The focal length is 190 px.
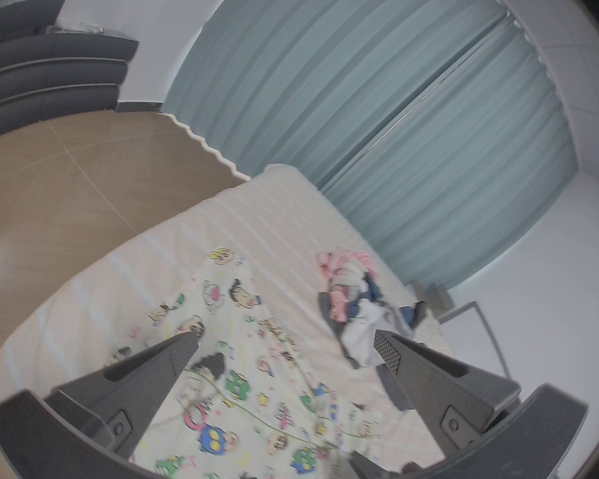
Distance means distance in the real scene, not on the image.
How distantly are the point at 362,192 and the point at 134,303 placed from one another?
146.2 cm

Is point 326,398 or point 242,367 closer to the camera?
point 242,367

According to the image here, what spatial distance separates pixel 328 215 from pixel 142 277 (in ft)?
2.970

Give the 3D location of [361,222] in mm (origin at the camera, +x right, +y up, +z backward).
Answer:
(515, 143, -1513)

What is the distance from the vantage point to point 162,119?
122.1 cm

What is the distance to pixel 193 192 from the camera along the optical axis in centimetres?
101.8

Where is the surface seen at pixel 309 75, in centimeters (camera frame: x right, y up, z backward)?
(8.5, 111.7, -103.2)

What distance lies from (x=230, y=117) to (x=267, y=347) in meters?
1.589

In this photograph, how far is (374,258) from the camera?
118.4cm

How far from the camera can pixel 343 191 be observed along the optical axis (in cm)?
141.3

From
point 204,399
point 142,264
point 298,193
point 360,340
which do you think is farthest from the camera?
point 298,193

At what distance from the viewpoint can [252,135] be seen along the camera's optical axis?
1322 millimetres

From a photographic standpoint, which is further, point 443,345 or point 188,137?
point 188,137

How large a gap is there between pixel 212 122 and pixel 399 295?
76.18 inches

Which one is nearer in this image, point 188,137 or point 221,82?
point 221,82

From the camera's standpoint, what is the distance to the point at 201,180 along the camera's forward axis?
113.4cm

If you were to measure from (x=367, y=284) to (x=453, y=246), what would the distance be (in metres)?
1.517

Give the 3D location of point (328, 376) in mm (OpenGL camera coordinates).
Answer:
(69, -306, -363)

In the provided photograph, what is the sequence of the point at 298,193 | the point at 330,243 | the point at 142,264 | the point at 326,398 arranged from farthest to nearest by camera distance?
1. the point at 298,193
2. the point at 330,243
3. the point at 326,398
4. the point at 142,264

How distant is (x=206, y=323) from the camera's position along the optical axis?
26.2cm

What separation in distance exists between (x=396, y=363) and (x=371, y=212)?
1.505 m

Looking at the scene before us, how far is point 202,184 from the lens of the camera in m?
1.113

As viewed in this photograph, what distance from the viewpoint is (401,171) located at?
1.251 m
